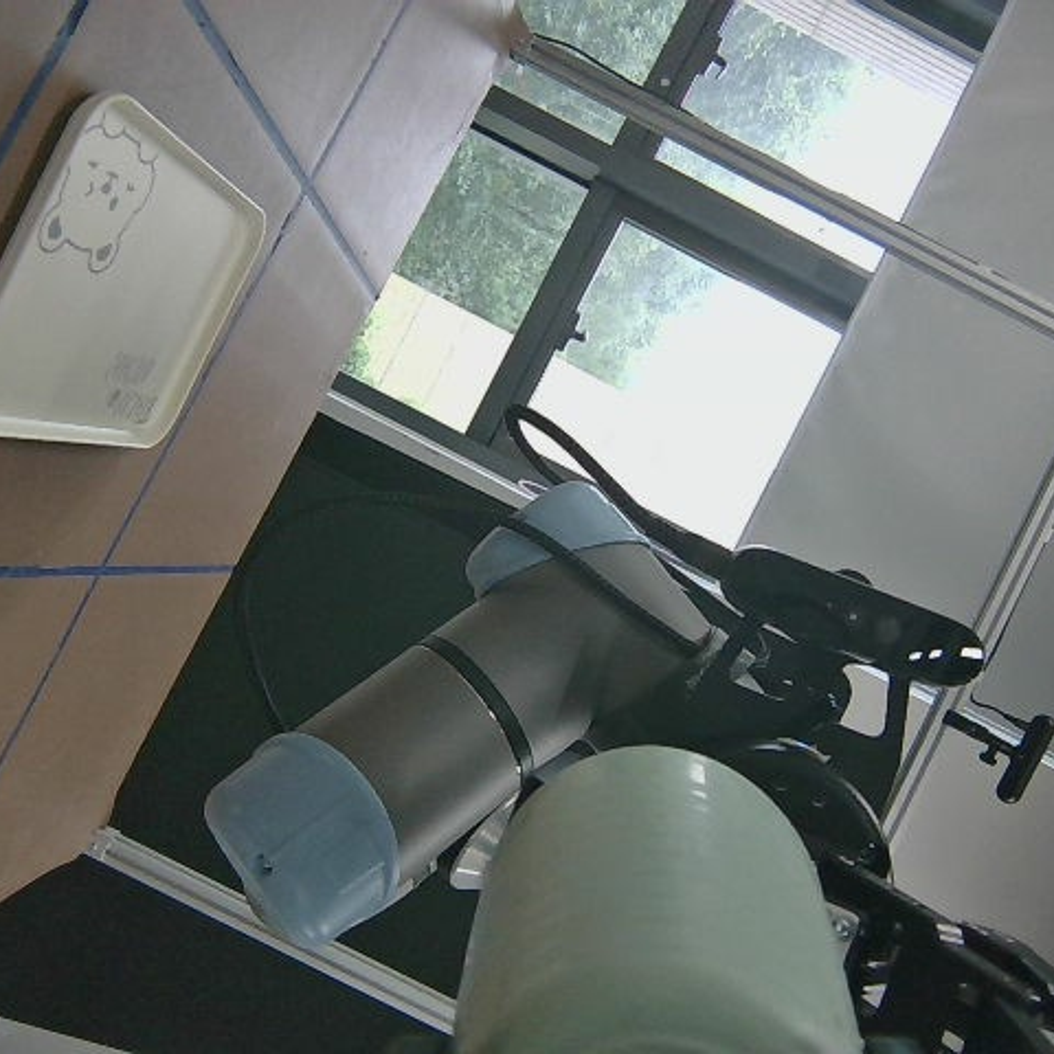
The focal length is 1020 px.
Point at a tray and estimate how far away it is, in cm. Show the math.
Location: (119, 279)
Opposite edges: (39, 437), (186, 144)
Size in pixels = sqrt((186 - 39)**2 + (437 - 144)**2) = 328 px
Physical size ~ 22.5 cm
Distance = focal length * physical size / size in pixels = 1020 * 22.5 / 328 = 70.0 cm
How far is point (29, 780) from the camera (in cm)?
100.5
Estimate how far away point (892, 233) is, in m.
1.333
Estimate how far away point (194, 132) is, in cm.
71.2
